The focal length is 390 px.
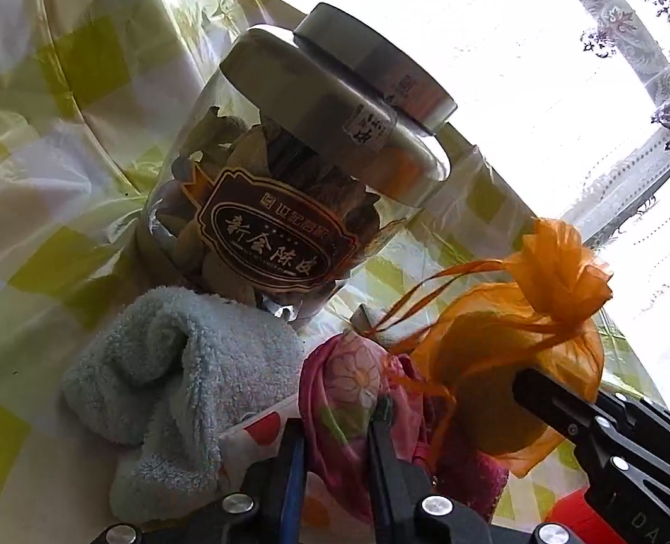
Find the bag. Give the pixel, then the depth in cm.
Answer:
(505, 346), 14.6 cm

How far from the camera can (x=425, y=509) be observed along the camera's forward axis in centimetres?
6.5

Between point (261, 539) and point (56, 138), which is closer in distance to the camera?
point (261, 539)

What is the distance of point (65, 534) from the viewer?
8.6 cm

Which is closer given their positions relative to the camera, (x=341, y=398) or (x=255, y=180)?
(x=341, y=398)

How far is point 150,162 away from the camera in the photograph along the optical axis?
0.834 ft

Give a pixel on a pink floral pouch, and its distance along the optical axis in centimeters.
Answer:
[353, 378], 10.9 centimeters

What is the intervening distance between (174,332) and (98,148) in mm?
185

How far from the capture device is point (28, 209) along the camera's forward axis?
0.159 metres

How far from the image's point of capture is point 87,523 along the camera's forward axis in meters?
0.095

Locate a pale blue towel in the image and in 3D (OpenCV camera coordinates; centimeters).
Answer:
[177, 371], at (-5.1, 3.1, 11.4)

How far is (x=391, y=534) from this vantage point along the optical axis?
62mm

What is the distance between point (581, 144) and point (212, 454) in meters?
0.685

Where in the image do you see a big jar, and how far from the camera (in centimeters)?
(278, 195), 16.1 centimeters

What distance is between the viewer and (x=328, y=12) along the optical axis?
15.1 centimetres

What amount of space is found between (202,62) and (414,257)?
0.330m

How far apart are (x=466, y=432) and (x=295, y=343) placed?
0.092m

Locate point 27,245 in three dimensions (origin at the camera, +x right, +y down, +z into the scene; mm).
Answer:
(-155, -20, 151)

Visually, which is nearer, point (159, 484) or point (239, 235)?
point (159, 484)

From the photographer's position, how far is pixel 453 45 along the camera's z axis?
19.06 inches

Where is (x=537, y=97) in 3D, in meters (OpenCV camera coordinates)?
(0.316, -0.288, 0.513)
